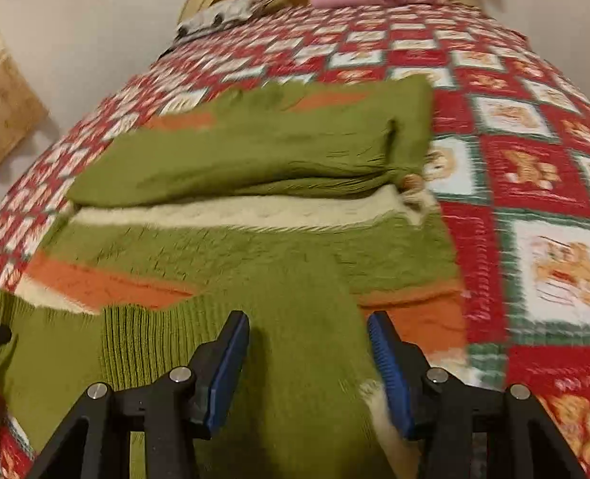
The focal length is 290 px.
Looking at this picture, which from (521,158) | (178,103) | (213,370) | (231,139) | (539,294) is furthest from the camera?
(178,103)

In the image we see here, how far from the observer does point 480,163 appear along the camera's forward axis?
181mm

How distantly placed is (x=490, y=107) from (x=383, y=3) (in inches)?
38.18

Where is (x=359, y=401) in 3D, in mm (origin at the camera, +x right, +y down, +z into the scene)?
(23, 58, 92)

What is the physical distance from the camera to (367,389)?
9.4cm

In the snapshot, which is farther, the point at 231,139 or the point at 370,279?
the point at 231,139

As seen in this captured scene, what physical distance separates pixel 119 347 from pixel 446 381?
0.463 ft

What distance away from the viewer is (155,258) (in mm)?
182

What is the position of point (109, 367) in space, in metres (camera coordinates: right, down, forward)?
(-0.093, 0.063, 0.115)

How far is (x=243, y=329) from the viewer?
0.103 m

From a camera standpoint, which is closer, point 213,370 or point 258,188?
point 213,370

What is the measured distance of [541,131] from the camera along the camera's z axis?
0.190 m

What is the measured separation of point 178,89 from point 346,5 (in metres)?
0.800

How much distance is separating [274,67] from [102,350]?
457mm

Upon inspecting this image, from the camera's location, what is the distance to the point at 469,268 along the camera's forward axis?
0.430 feet

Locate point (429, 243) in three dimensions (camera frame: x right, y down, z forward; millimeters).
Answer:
(65, 2, 132)

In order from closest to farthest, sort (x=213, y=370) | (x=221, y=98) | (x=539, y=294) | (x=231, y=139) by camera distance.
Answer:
(x=213, y=370), (x=539, y=294), (x=231, y=139), (x=221, y=98)

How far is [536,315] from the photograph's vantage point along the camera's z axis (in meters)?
0.102

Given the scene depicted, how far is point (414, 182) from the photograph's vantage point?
159mm

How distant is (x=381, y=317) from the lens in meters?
0.102

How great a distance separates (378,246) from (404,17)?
2.667 feet

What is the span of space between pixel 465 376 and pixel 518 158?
17.9 cm

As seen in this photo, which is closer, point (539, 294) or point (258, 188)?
point (539, 294)
